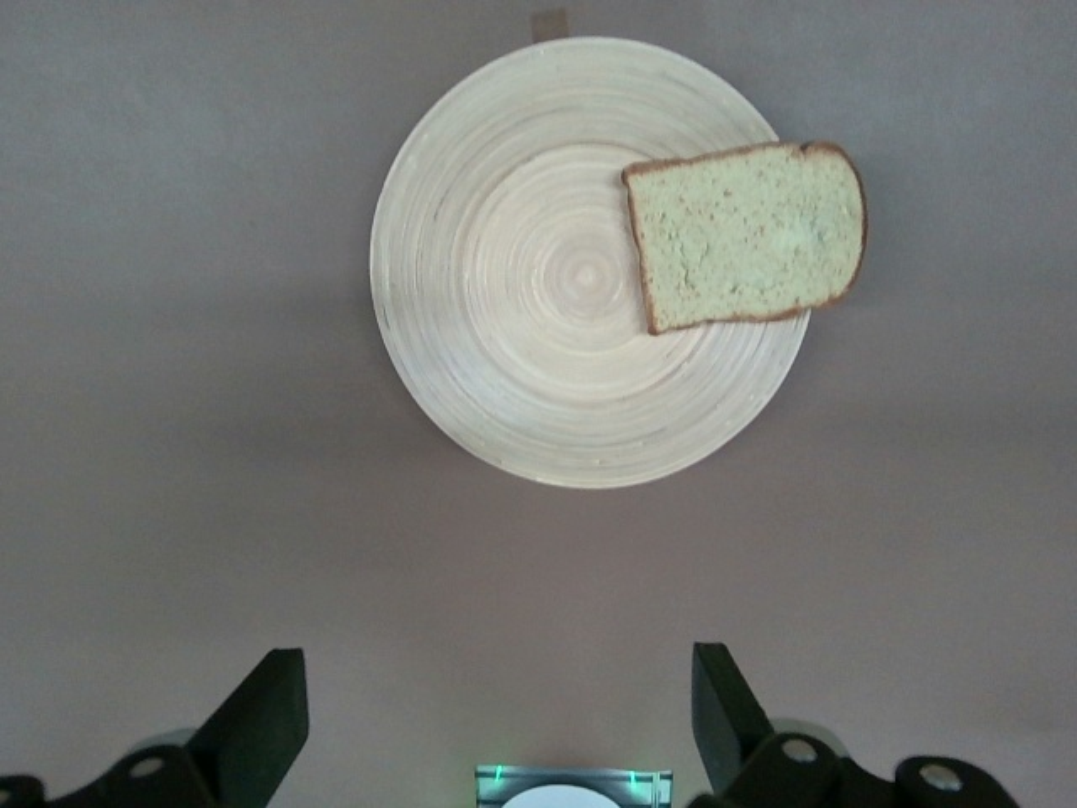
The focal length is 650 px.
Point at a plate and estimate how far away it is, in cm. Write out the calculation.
Position in the image: (507, 293)
Edge pixels: (542, 44), (622, 485)
Apparent size = sqrt((622 - 542)^2 + (485 - 44)^2) = 448 px
Physical size ≈ 29.9 cm
Distance = focal length * physical size / apparent size = 650 * 29.9 / 448 = 43.4 cm
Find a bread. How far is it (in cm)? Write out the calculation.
Position in the image: (749, 234)
Edge pixels: (638, 252), (866, 216)
Apparent size = sqrt((866 - 638)^2 + (252 - 216)^2) = 231 px
Physical size ≈ 13.9 cm
Distance = focal length * physical size / apparent size = 650 * 13.9 / 231 = 39.1 cm
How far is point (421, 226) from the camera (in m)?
0.445
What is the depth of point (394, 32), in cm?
43.2
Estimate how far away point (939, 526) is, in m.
0.520
